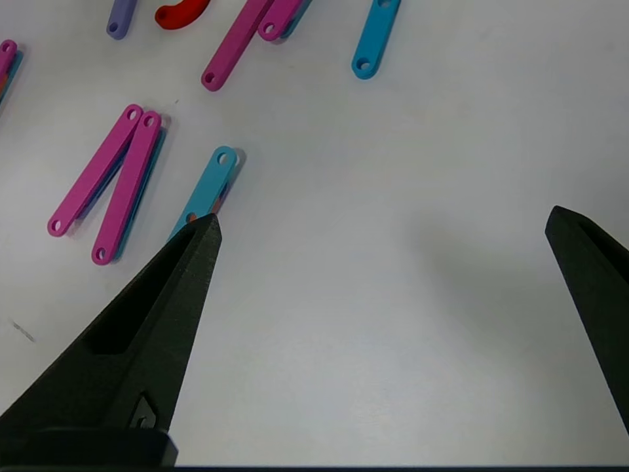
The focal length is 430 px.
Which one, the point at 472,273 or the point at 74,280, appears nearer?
the point at 472,273

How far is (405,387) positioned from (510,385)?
0.197 ft

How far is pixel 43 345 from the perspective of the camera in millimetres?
366

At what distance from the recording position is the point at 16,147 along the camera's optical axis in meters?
0.429

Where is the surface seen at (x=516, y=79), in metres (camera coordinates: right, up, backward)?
(0.131, 0.101, -0.266)

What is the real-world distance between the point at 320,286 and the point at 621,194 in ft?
0.623

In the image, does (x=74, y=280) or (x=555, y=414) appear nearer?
(x=555, y=414)

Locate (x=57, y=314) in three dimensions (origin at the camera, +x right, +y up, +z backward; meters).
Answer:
(-0.210, -0.065, -0.367)

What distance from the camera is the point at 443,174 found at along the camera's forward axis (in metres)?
0.271

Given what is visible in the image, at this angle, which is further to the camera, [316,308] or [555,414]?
[316,308]

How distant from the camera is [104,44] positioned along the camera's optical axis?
1.358 ft

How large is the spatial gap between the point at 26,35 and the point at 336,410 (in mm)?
477

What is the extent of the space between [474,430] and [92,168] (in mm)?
349

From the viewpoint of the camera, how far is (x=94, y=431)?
0.065 m

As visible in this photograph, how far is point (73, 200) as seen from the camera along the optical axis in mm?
372

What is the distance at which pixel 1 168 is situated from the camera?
43.1 centimetres

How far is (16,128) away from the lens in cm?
43.5

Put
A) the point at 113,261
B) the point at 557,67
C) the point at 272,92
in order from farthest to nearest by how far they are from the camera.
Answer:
the point at 113,261 > the point at 272,92 > the point at 557,67

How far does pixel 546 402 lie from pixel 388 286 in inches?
4.32

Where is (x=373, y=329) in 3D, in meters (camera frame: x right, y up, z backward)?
(0.038, -0.059, -0.266)

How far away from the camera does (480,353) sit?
24.0cm

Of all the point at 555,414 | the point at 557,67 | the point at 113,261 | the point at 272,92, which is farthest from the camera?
the point at 113,261

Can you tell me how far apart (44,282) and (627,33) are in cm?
47.2
